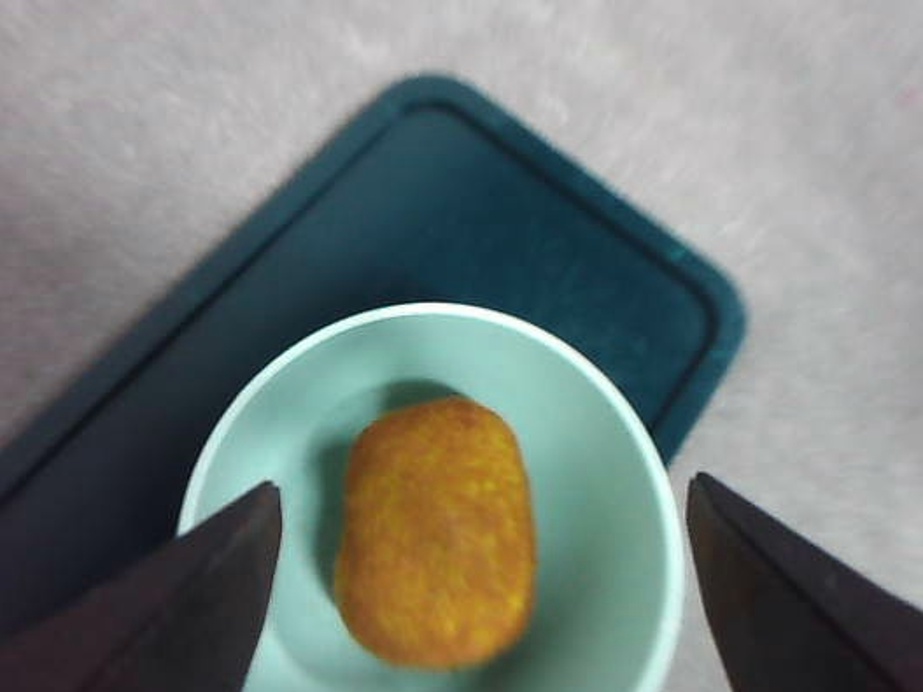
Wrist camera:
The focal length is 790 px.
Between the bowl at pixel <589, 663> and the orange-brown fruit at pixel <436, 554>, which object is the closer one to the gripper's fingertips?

The orange-brown fruit

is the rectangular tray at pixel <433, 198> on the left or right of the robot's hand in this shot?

Left

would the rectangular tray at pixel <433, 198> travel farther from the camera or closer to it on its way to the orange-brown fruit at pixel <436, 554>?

Closer

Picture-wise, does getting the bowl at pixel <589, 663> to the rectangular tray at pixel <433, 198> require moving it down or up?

Up

